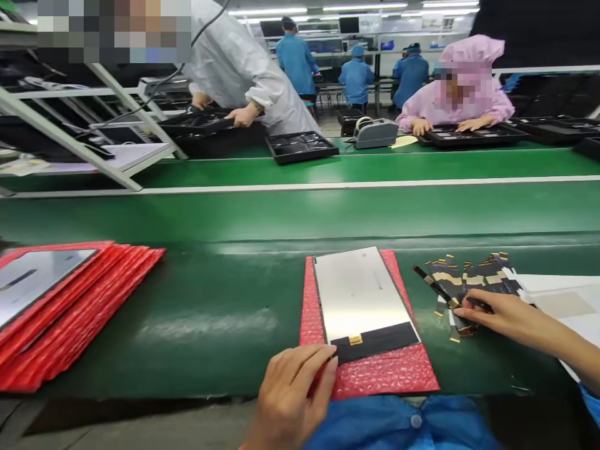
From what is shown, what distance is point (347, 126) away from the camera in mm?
1477

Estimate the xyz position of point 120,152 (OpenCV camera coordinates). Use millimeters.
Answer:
(-622, -353, 941)

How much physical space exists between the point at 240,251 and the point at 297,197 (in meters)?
0.419

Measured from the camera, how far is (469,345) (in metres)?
0.242

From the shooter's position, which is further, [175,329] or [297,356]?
[175,329]

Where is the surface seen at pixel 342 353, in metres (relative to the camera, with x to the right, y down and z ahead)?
(0.065, 0.264, 0.297)

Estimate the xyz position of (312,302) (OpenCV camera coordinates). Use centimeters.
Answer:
(2.5, 18.8, 36.9)

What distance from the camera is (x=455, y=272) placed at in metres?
0.328

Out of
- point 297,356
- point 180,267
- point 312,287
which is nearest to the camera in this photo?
point 297,356

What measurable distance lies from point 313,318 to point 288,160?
80.6 cm

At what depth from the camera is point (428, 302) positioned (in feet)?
1.013

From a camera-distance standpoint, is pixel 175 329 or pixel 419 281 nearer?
pixel 419 281

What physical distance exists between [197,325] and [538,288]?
25.08 inches

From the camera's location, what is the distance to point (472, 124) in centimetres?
72.3

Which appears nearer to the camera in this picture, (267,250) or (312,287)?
(312,287)

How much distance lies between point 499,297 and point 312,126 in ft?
5.035

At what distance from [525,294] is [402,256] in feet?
0.788

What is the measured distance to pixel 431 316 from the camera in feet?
0.963

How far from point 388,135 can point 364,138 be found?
11.6 centimetres

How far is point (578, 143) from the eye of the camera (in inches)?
21.46

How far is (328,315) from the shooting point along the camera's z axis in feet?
1.116

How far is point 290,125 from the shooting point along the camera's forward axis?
1.212 metres

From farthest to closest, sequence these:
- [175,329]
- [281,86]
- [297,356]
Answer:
[281,86], [175,329], [297,356]
